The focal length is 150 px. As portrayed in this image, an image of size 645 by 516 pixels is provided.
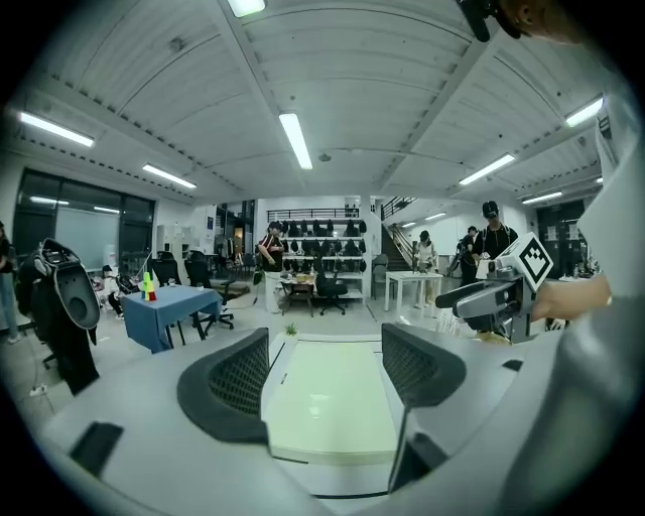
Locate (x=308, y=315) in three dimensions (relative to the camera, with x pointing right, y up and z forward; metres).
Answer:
(-0.279, -1.087, 2.540)

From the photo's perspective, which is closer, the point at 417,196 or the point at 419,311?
the point at 419,311

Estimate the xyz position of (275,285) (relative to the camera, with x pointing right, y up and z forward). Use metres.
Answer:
(-0.835, -0.542, 2.487)

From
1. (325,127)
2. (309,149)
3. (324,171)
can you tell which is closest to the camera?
(325,127)

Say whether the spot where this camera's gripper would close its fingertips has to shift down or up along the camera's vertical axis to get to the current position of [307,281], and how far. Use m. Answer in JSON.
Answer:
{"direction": "down", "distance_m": 0.399}

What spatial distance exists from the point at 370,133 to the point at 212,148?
256.5cm

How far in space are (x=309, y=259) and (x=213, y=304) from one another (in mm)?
2031

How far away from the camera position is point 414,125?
1.549 metres

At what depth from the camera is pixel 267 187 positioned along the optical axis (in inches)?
147.51

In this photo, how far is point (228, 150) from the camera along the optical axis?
205.6 centimetres

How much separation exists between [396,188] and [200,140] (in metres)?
4.280

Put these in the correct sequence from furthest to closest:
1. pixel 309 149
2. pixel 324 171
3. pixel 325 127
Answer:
pixel 324 171
pixel 309 149
pixel 325 127

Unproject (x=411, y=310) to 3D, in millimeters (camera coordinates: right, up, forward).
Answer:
(1655, -1091, 2578)

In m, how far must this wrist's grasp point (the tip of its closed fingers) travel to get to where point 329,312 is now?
2.756

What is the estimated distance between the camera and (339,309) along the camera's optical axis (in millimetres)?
2804

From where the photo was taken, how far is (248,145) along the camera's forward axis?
2023 millimetres

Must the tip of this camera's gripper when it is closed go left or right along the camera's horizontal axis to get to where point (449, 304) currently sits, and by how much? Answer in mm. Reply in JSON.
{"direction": "right", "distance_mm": 225}

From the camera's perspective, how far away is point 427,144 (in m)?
1.890

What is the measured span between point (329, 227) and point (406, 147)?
2.056m

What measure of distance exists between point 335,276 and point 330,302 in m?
0.547

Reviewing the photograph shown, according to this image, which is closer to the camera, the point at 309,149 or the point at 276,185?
the point at 309,149

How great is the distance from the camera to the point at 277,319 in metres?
2.343

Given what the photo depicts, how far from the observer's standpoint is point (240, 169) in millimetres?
2739

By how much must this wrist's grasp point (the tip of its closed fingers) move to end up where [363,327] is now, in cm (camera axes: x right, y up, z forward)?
(57.3, -105.5, 202.6)

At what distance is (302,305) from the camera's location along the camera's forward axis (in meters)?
3.006

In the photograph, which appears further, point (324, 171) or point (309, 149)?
point (324, 171)

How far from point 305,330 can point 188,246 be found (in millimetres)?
4124
